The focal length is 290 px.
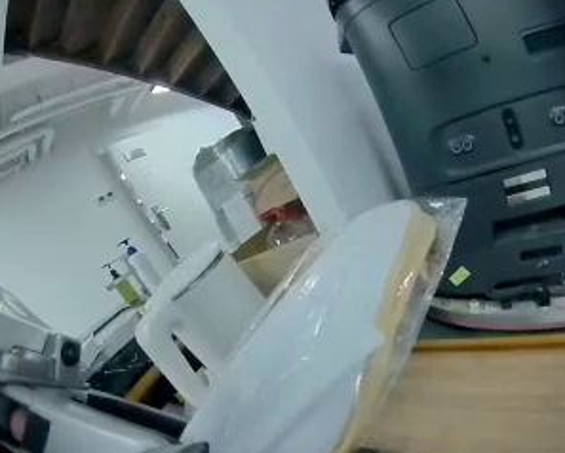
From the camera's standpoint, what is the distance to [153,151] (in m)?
3.480

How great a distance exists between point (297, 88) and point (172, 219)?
115.02 inches

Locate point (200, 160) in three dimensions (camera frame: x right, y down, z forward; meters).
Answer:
(-0.562, -0.470, 2.040)

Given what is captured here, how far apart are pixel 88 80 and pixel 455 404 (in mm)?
3392

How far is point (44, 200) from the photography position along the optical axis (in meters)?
2.527

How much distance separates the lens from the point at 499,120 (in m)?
0.541

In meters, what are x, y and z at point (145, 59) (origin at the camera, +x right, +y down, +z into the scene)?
(-1.007, -1.308, 2.068)

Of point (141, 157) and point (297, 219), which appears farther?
point (141, 157)

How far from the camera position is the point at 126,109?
3402mm

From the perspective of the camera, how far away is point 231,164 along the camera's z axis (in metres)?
1.909

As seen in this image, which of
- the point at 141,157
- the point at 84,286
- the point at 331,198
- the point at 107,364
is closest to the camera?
the point at 107,364

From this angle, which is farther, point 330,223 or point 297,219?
point 297,219

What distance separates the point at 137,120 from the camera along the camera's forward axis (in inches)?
136.83

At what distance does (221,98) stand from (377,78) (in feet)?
7.465

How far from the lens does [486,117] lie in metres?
0.554

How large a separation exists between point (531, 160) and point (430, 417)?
1.929ft

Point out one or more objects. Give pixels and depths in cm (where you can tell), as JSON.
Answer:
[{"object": "dark appliance", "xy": [487, 92], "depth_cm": 53.5}, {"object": "slippers", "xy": [309, 360]}]

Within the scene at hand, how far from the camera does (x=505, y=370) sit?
0.245 meters
